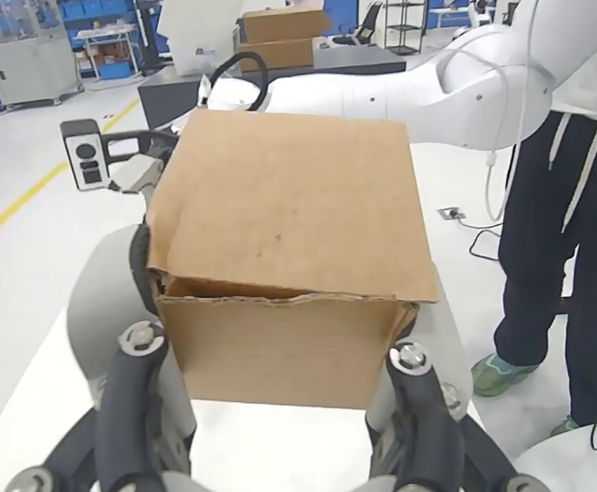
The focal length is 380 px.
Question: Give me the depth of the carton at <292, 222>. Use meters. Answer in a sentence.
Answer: The carton at <292, 222> appears at a camera distance of 0.109 m.

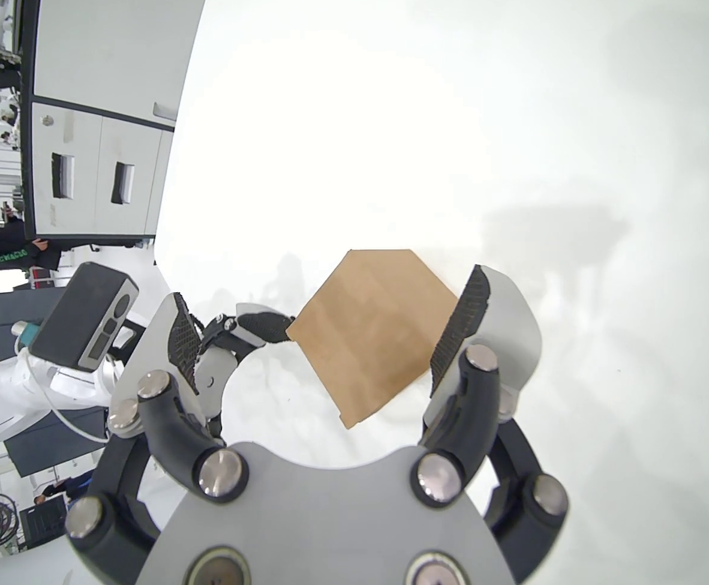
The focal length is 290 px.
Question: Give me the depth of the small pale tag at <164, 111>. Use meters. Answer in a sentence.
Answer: The small pale tag at <164, 111> appears at a camera distance of 0.625 m.

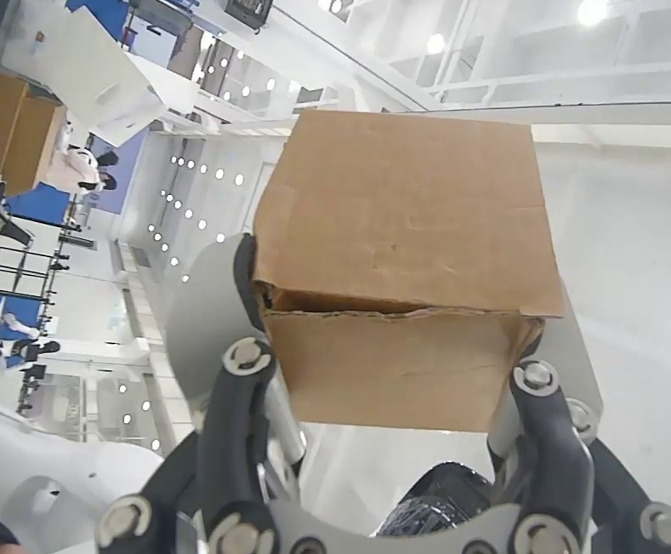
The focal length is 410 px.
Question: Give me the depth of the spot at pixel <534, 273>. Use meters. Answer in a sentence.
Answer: The spot at pixel <534, 273> appears at a camera distance of 0.089 m.

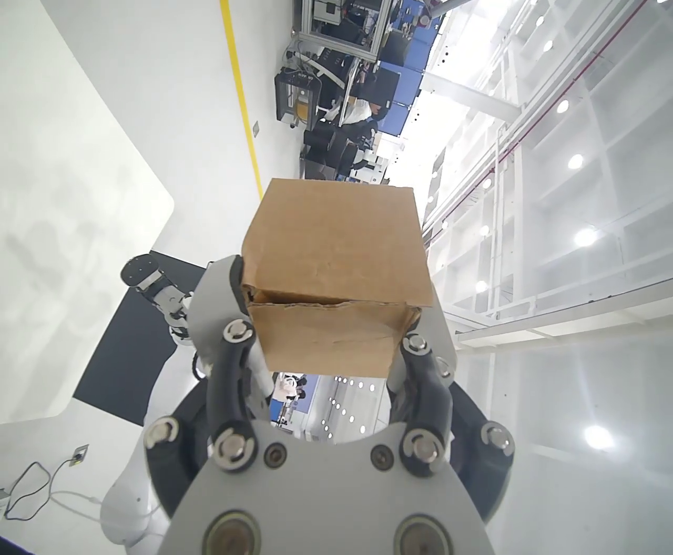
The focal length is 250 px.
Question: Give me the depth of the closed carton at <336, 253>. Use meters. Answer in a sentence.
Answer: The closed carton at <336, 253> appears at a camera distance of 0.105 m.

